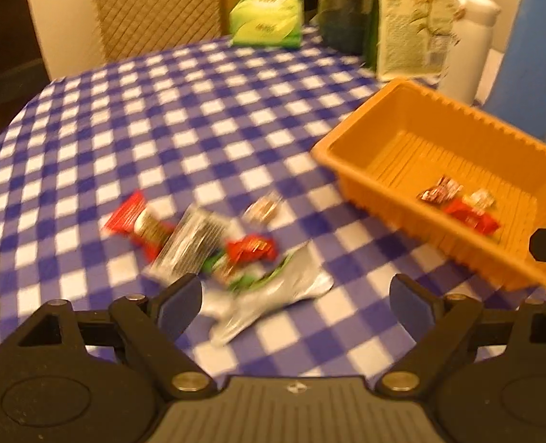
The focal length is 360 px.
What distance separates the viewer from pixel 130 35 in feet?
3.358

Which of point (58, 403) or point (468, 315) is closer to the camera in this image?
point (58, 403)

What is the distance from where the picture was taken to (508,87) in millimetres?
412

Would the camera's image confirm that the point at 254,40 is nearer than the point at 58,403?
No

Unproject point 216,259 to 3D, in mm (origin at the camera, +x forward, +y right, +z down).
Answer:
(318, -51, 35)

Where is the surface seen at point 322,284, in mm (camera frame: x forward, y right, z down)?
(315, 44, 57)

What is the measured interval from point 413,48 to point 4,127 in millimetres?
2412

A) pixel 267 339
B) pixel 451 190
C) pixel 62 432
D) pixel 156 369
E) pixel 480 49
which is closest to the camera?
pixel 62 432

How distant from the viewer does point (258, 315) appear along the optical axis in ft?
0.948

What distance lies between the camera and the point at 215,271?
312 millimetres

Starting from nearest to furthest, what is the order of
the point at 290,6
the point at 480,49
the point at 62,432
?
1. the point at 62,432
2. the point at 480,49
3. the point at 290,6

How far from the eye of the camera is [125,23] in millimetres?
988

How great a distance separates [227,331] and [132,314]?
20.2 centimetres

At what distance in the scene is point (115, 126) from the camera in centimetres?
47.2

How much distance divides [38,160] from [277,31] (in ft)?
1.542

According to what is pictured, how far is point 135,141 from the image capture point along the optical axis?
0.447m

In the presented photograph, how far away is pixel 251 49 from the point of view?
2.051 feet

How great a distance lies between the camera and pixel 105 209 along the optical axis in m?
0.372

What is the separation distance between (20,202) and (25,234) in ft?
0.202

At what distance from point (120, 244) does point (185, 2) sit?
101.7cm

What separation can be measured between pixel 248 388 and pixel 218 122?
1.467 ft

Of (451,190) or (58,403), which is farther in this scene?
(451,190)

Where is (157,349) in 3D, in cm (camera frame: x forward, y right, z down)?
(7.4, -2.6, 2.9)
